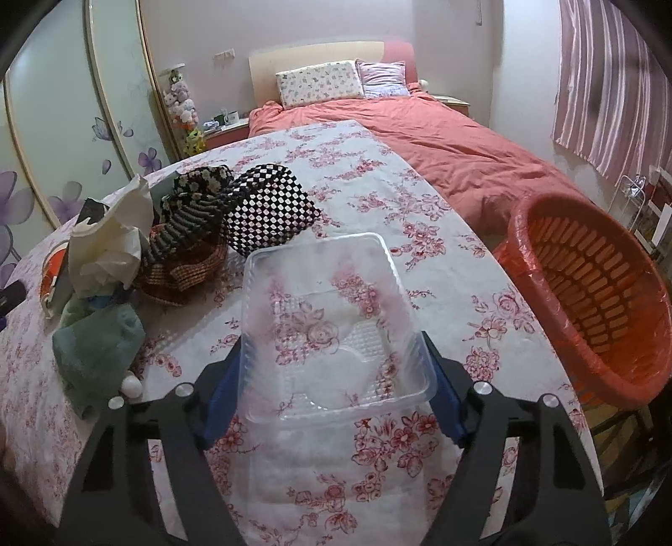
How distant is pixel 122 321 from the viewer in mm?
115

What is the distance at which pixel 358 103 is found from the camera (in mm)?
1636

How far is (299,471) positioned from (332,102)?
83.84 inches

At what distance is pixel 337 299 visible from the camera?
14.9cm

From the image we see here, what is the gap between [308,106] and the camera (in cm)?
166.3

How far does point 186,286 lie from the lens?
0.473ft

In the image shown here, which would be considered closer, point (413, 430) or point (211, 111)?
point (413, 430)

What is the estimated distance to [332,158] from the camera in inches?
11.36

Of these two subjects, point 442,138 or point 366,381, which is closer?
point 366,381

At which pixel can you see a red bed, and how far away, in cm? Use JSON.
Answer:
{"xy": [420, 134], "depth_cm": 108.8}

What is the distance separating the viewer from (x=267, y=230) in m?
0.182

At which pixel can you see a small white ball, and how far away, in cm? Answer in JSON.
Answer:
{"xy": [133, 384], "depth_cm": 10.8}

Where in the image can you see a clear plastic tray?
(331, 318)

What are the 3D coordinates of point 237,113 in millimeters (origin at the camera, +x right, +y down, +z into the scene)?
(-830, -1377, 1782)

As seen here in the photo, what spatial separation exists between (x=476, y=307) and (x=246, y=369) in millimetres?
128

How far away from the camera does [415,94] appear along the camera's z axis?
1.753m

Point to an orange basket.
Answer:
(596, 294)

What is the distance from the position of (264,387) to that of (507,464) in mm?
124

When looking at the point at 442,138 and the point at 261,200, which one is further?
the point at 442,138

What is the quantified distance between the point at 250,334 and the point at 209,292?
74 millimetres

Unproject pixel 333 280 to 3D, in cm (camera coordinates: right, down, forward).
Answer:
(-0.1, 0.4, 15.4)
